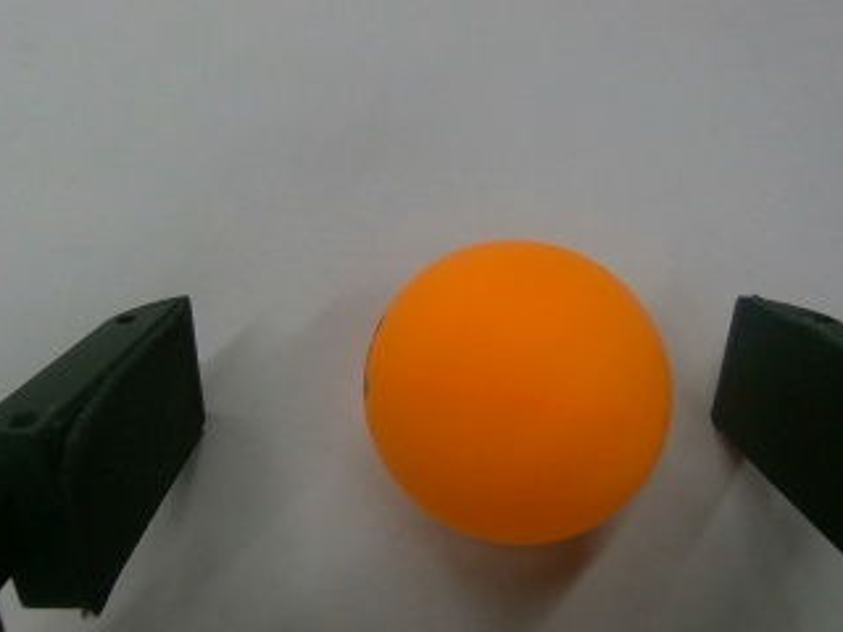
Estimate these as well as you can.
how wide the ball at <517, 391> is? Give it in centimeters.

My estimate is 3.7 cm.

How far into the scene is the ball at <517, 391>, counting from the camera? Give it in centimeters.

About 6.4 cm from the camera.

